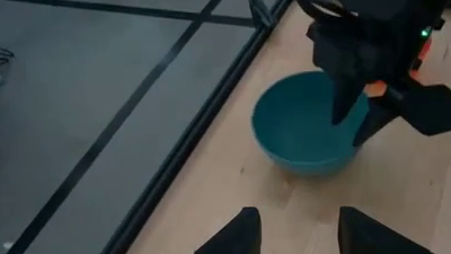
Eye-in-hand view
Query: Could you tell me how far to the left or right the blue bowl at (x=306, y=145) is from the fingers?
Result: Right by 3.8 cm.
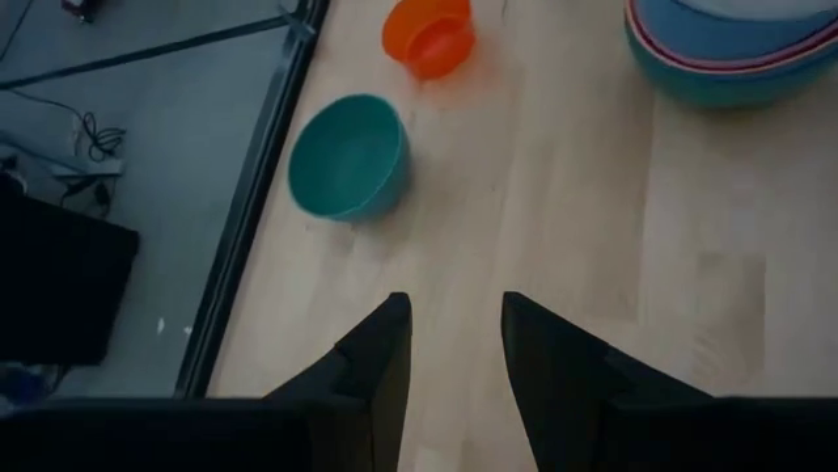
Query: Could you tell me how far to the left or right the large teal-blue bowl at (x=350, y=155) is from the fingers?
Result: Left by 10.1 cm.
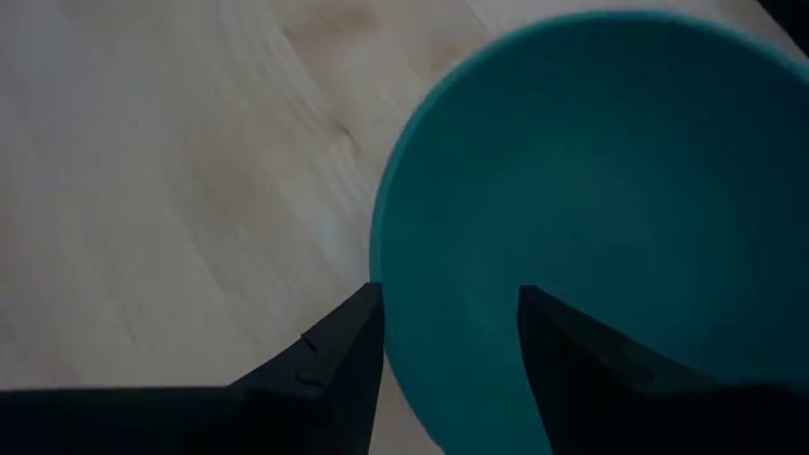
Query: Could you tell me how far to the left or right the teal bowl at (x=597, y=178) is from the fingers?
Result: Right by 6.2 cm.
